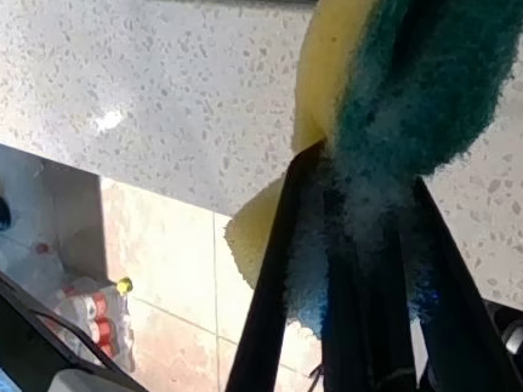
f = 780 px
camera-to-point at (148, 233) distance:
1845 millimeters.
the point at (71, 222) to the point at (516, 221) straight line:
1868 millimeters.
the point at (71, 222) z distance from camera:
2044 millimeters.
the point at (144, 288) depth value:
1900 millimeters.
